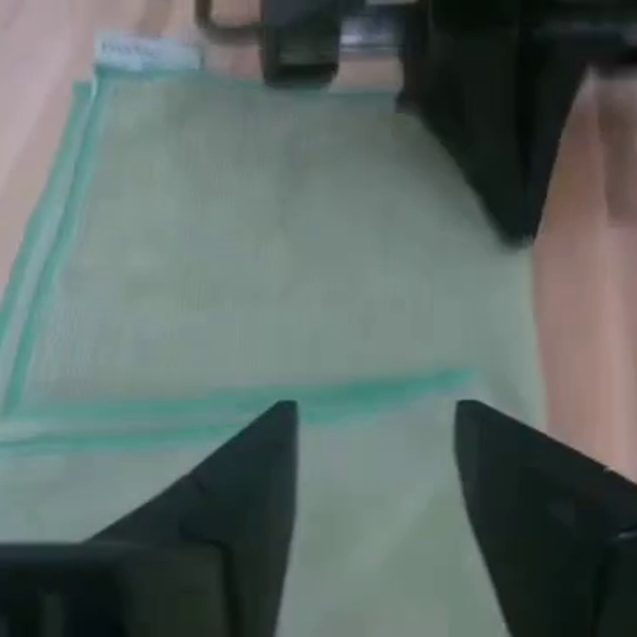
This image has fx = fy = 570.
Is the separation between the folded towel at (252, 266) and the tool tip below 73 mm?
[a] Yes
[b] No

[b]

